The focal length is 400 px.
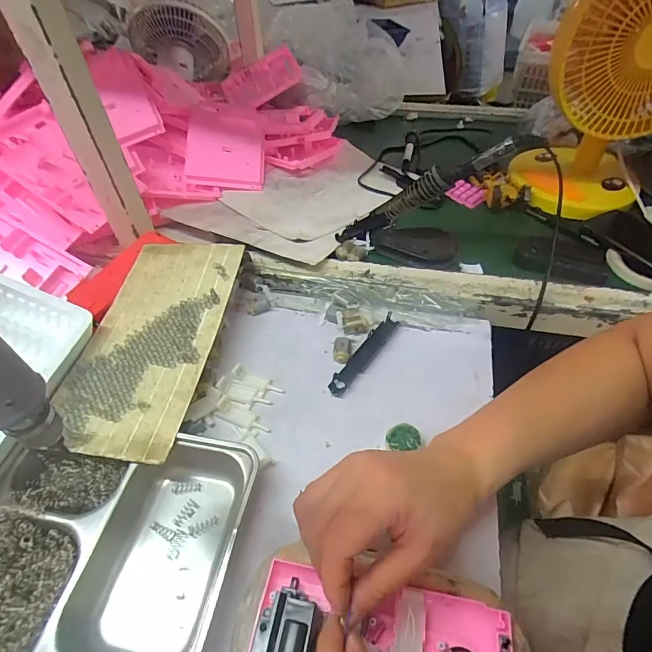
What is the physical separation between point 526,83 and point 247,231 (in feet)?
6.98

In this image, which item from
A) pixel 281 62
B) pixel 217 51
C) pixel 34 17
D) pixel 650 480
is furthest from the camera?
pixel 217 51

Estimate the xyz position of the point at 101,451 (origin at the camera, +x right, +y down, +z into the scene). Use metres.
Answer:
(-0.197, 0.110, 0.353)

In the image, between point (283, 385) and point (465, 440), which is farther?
point (283, 385)

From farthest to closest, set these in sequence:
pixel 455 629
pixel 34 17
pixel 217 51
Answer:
pixel 217 51 > pixel 34 17 > pixel 455 629

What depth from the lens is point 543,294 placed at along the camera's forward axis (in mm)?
484

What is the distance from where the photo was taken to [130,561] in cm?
32.6

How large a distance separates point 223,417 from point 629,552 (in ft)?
1.31

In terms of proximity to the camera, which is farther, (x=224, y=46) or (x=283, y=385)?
(x=224, y=46)

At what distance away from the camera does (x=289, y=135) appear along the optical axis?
726mm

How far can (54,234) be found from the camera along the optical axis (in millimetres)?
526

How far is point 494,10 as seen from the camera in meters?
1.63

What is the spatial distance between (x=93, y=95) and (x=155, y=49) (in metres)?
0.68

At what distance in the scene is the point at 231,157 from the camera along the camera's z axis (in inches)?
26.91

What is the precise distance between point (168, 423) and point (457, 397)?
28.5 cm

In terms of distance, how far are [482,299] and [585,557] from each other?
28.1 cm

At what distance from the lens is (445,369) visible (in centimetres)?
44.5

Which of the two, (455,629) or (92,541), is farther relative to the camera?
(92,541)

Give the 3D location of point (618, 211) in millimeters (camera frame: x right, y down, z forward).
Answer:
(428, -168, 591)

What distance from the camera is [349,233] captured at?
578 millimetres

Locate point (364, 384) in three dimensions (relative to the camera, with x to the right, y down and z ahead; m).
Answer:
(0.041, 0.063, 0.435)

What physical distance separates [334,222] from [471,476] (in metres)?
0.44

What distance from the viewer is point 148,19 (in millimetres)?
883
